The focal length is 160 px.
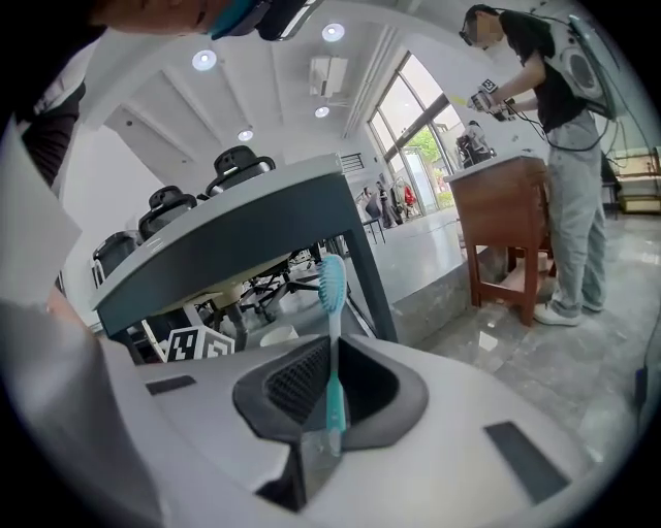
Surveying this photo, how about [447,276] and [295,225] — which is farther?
[447,276]

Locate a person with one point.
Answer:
[563,135]

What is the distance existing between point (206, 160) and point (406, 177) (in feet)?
23.80

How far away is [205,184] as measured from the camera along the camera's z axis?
14.874ft

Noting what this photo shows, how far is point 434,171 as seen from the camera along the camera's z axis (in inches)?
142.65

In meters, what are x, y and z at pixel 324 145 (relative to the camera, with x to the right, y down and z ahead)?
(-0.382, -4.708, 5.527)

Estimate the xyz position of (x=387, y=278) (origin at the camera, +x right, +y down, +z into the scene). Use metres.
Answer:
(0.344, 0.119, 0.961)

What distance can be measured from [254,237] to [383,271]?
41.77 inches

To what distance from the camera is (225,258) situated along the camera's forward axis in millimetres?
186

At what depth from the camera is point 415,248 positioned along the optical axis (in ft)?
4.76

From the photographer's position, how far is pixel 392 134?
4139 mm

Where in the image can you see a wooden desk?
(506, 228)

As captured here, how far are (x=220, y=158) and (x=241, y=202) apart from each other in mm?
1028

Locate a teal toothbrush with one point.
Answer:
(335, 398)

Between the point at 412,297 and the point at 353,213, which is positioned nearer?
the point at 353,213

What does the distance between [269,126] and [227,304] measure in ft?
23.50

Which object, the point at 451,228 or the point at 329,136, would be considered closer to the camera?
the point at 451,228

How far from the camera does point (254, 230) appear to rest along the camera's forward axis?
188mm

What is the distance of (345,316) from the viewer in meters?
0.47

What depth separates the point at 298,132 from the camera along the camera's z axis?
507.3cm
